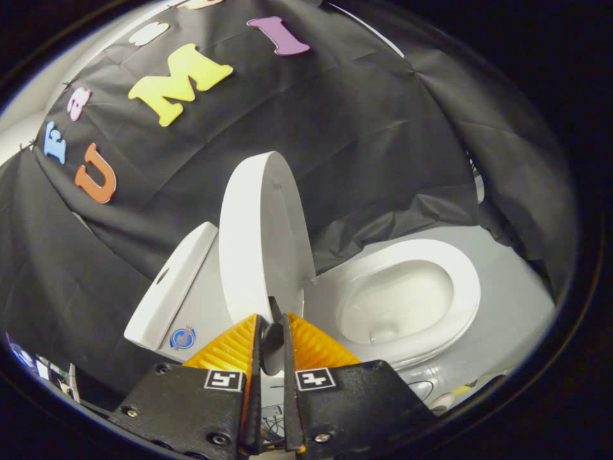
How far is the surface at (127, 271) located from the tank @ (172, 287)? 1072 mm.
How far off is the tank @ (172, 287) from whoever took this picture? 296 mm.
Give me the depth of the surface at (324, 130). 741 mm.
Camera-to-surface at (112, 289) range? 772 mm.
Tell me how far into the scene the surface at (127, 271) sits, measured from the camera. 896 mm.
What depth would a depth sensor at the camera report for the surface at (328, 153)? 805 mm.
